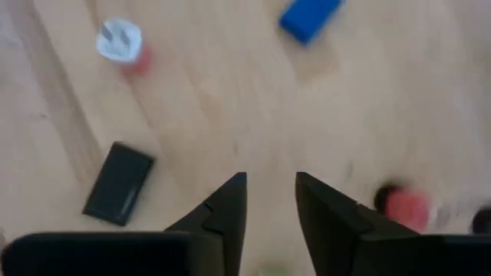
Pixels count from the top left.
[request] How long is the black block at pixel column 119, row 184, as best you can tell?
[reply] 6.1 cm
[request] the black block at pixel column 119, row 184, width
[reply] 3.4 cm
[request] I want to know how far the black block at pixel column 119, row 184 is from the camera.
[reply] 19.9 cm
